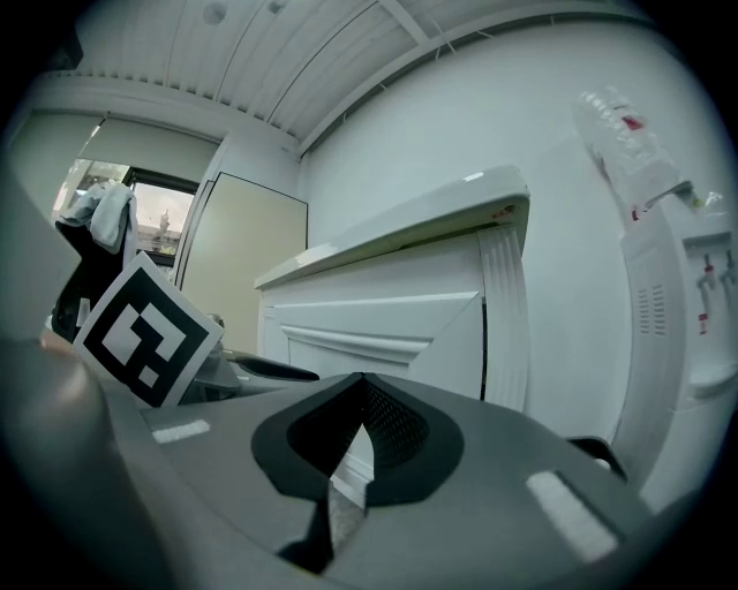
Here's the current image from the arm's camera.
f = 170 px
Question: Give me the direct distance from the spot at pixel [492, 153] to the spot at pixel [520, 216]. (in inches)
Answer: Looks like 28.3 in.

Question: Does the spot at pixel [452, 213] fall at a range of less than 10 in from the camera?
Answer: Yes.

Question: Is the spot at pixel [255, 228] farther from the camera than the spot at pixel [309, 299], or is it the other way around?
Answer: The farther one is the spot at pixel [255, 228].

Question: In terms of distance from the camera, does the spot at pixel [400, 180] exceed the spot at pixel [460, 149]?
Answer: Yes.

Question: Where along the depth axis is the spot at pixel [492, 153], counting from the camera, in inches?
Answer: Depth: 21.1 in.

